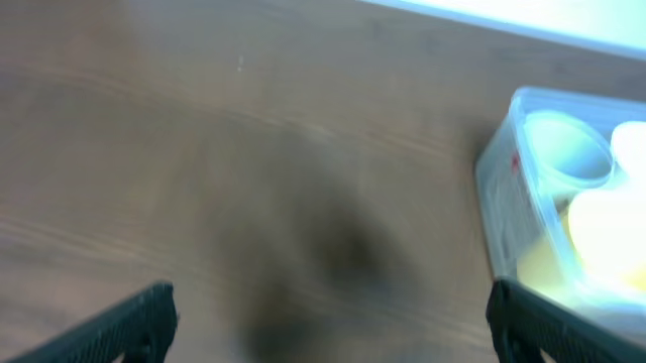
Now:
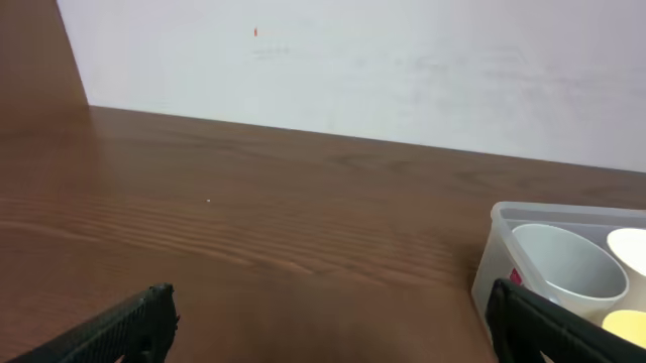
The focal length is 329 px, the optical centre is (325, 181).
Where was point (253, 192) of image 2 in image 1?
[280, 56]
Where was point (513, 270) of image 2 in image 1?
[516, 153]
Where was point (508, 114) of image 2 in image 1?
out of view
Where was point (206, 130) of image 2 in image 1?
out of view
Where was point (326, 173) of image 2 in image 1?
[353, 40]
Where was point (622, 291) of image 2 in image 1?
[602, 176]
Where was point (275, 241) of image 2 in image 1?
[302, 108]
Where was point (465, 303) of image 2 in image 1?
[467, 174]
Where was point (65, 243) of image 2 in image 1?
[113, 98]
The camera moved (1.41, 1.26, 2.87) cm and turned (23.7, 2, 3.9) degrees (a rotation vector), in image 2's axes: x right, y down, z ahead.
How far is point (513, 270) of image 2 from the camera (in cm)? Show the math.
In image 1: (516, 153)
Lens distortion: small
Corrected for the turn = (516, 153) rotated by (-23.7, -2, -3.9) degrees = (511, 279)
Disparity in y = 279 - 270 = 9 px, too small to triangulate
Depth ~ 23.1 cm
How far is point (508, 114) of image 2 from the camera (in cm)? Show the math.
In image 1: out of view, so can't triangulate
Depth ~ 54.0 cm
